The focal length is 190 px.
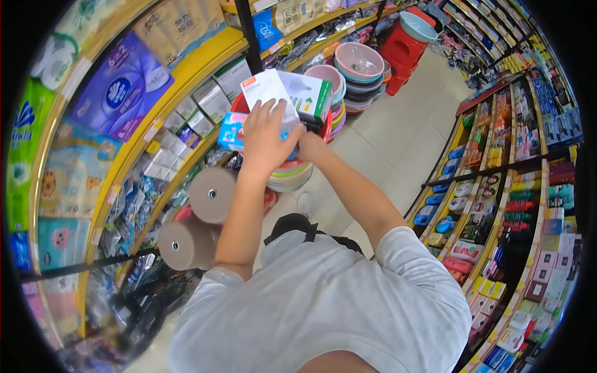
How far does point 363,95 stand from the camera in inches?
43.57

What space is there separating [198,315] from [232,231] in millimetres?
182

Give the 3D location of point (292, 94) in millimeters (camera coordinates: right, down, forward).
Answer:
(-11, -290, 518)

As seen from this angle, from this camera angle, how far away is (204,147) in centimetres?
81.1

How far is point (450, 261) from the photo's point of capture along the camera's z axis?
67.2 centimetres

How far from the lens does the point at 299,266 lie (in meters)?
0.326

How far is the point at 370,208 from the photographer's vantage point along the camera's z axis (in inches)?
14.48

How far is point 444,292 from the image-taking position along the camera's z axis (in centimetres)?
17.0

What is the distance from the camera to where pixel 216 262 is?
1.183ft

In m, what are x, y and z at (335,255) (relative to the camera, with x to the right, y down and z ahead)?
(0.079, 0.130, 0.366)

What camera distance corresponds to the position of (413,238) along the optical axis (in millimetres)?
295

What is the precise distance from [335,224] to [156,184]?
3.846 ft

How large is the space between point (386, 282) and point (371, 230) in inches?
6.15

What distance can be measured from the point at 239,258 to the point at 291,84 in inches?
19.56

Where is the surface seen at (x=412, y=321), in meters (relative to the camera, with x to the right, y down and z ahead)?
(0.139, 0.156, 0.157)

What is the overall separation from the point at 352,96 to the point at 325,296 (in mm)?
1208

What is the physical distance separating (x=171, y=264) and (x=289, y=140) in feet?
2.705

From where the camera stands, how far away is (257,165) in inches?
13.33
